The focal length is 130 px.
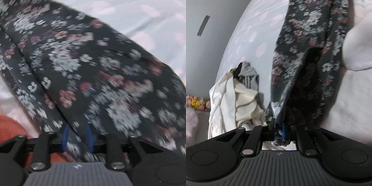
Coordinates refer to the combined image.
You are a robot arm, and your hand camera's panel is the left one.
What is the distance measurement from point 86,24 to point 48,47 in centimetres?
10.6

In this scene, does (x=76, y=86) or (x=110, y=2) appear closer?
(x=76, y=86)

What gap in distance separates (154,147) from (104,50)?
0.769ft

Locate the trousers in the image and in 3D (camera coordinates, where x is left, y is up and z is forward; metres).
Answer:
(90,66), at (0.005, 0.050, 0.259)

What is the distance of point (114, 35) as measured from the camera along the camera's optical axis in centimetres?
29.1

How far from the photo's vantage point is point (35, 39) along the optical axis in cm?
27.0

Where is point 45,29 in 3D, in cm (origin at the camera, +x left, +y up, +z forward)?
(10.5, 14.8, 28.3)

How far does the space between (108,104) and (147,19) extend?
0.944 ft

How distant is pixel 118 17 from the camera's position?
12.55 inches

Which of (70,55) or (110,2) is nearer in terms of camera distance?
(70,55)

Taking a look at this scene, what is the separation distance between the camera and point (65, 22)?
29.4cm

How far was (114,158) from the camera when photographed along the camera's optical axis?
0.215ft

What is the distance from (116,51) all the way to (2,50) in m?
0.257

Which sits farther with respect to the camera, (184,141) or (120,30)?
(120,30)

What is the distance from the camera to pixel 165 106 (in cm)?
24.9

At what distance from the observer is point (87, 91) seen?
0.242 m

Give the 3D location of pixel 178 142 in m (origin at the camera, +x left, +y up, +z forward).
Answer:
(-0.176, -0.097, 0.228)

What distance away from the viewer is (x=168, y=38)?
1.073 ft

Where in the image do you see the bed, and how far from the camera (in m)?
(144, 2), 0.377 m
